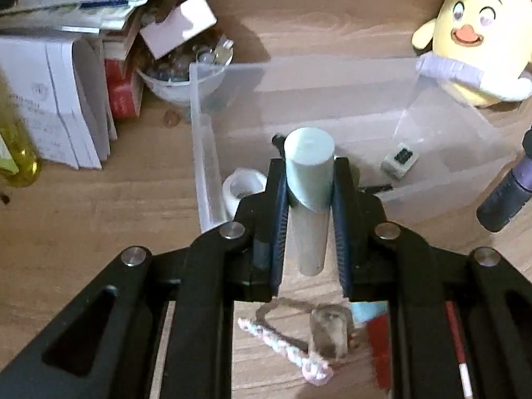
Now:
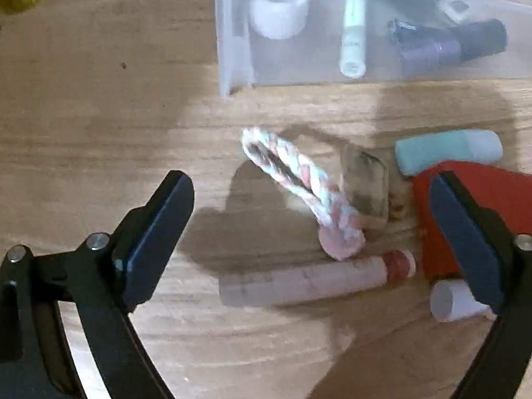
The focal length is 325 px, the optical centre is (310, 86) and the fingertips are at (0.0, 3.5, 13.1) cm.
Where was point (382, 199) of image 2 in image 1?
[343, 344]
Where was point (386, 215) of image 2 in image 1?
[346, 354]
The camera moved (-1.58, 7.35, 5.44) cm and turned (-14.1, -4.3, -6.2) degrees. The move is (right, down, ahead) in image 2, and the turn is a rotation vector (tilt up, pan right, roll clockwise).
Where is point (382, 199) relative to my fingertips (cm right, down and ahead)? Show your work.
Match in image 1: (343, 344)
Lens distortion: too large to triangulate
Depth by eye ~ 14.3 cm
Right of the camera ~ 3.4 cm
Down from the camera ~ 5.3 cm
From the fingertips = (right, down, depth) - fingertips = (3.4, 5.3, 14.3) - (0.0, 3.5, 13.1) = (3.4, 1.8, 1.2) cm
Would the fingertips close on that exact spot? no
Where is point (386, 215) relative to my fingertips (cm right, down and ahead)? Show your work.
Match in image 1: (346, 354)
Lens distortion: too large to triangulate
Depth by eye ~ 13.8 cm
Right of the camera ~ 3.4 cm
Down from the camera ~ 5.9 cm
From the fingertips = (right, down, depth) - fingertips = (3.4, 5.9, 13.8) - (0.0, 3.5, 13.1) = (3.4, 2.4, 0.7) cm
Would the fingertips close on that exact spot? no
